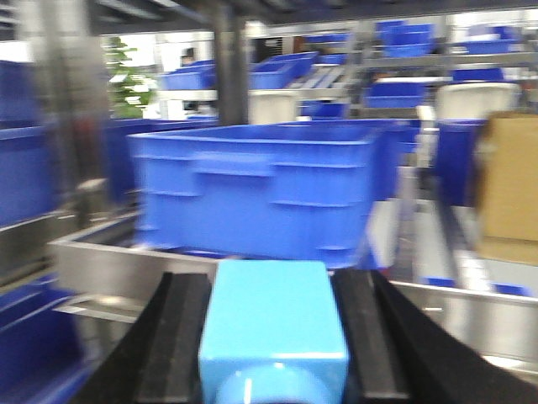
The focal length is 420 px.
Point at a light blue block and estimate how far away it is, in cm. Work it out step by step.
Pixel: (273, 323)
Edge pixels: (203, 331), (343, 331)
Span in the image = 343 - 203 = 140 px
True span ~ 2.8 cm
Distance = focal length * true span / span in the image = 420 * 2.8 / 140 = 8.4 cm
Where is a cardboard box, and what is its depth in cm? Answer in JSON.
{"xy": [508, 181], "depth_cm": 50.4}
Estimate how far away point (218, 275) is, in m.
0.103
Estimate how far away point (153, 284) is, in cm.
54.2
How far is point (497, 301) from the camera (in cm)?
46.8
